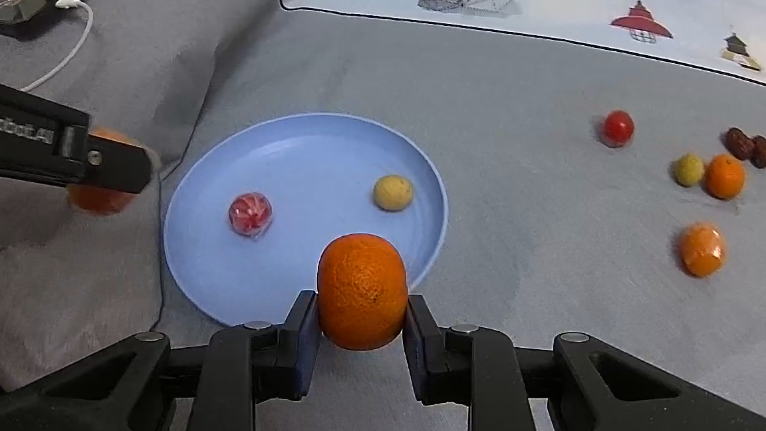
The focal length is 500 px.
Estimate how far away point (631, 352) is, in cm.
27.1
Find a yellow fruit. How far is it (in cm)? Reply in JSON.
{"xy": [394, 191], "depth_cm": 35.2}
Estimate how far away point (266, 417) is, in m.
0.270
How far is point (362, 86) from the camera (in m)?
0.474
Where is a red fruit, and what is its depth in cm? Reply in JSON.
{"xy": [616, 129], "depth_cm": 38.7}
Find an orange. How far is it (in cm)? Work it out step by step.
Location: (361, 279)
Edge pixels: (362, 233), (362, 350)
Apparent span = 350 - 233 = 117 px
True span: about 3.2 cm
Depth = focal length * true span / apparent span = 500 * 3.2 / 117 = 13.7 cm
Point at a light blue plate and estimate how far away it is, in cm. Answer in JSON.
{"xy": [317, 165], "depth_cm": 39.5}
